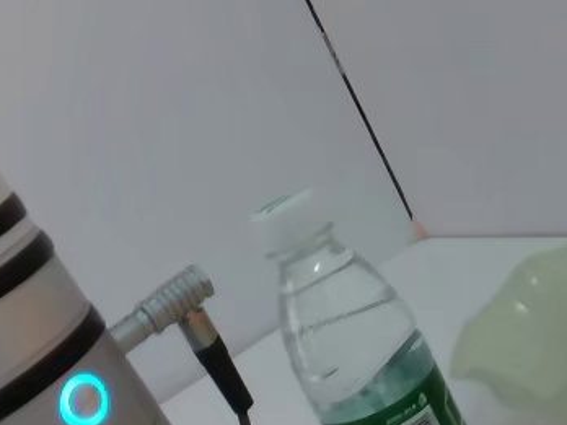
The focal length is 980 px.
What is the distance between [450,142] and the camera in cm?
85.4

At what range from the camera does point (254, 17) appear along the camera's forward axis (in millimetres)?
920

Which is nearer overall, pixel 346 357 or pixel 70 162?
pixel 346 357

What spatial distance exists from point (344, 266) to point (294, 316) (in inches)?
1.23

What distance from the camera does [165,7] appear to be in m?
0.89

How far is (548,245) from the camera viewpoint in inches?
30.67

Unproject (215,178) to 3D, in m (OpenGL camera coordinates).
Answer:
(-0.061, 0.031, -0.908)

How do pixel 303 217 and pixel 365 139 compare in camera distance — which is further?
pixel 365 139

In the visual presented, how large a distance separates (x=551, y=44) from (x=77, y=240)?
1.416 ft

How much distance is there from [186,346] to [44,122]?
0.753 ft

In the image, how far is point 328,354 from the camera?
0.42 metres

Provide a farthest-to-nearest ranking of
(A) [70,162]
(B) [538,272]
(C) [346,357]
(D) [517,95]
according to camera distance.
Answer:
(A) [70,162]
(D) [517,95]
(B) [538,272]
(C) [346,357]

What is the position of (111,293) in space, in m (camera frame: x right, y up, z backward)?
(-0.148, -0.070, -0.876)

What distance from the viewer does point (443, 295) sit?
785 millimetres

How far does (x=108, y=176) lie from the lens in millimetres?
873

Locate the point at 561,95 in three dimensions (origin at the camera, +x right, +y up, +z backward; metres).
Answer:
(0.200, 0.085, -0.698)

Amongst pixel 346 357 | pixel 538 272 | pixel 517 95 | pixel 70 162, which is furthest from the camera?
pixel 70 162

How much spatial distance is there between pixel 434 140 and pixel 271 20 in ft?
0.64

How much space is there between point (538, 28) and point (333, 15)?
271 millimetres

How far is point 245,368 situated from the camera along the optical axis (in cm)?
85.8

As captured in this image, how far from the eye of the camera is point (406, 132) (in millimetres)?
908

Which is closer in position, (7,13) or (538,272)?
(538,272)

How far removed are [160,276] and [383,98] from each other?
26.0cm
